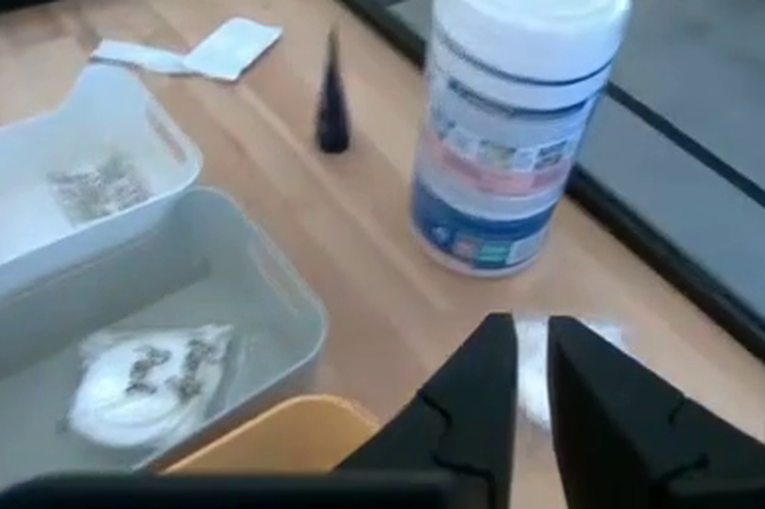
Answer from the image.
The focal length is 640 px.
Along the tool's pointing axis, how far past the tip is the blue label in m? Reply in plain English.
About 0.312 metres along the axis.
